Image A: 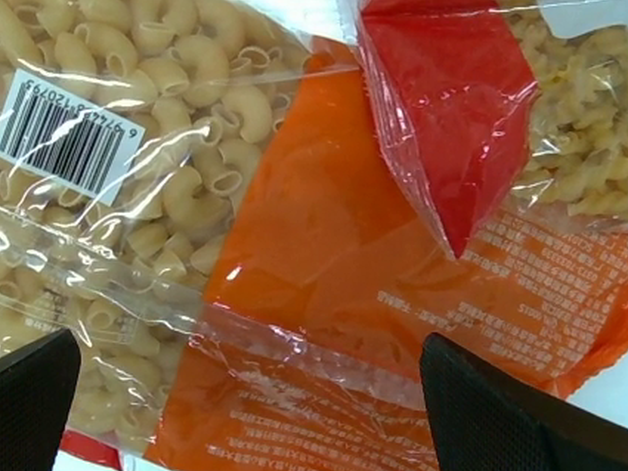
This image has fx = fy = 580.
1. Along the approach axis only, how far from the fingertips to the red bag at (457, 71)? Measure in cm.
About 5.1 centimeters.
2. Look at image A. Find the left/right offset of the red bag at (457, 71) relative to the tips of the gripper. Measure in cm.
Estimate: 5.2 centimeters to the right.
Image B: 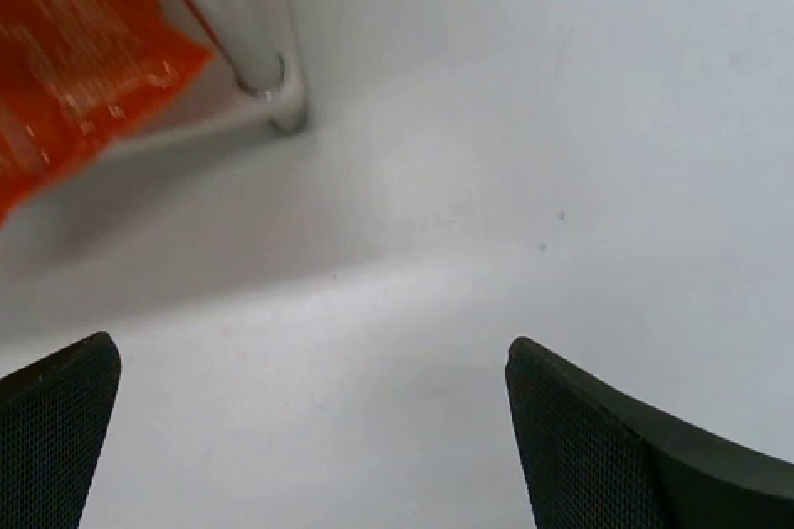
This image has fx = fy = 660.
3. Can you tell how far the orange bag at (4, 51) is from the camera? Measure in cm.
32.9 centimeters.
